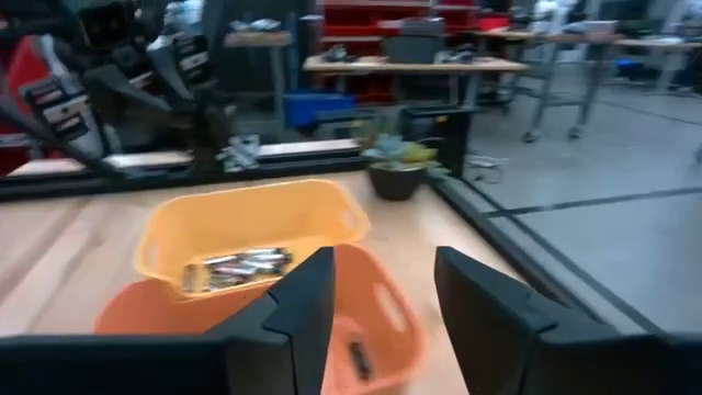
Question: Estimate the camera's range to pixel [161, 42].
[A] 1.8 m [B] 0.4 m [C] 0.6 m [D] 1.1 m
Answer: B

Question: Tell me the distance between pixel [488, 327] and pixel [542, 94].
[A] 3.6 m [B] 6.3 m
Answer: A

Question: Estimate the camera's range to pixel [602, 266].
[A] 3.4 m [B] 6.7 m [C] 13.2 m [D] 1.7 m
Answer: D

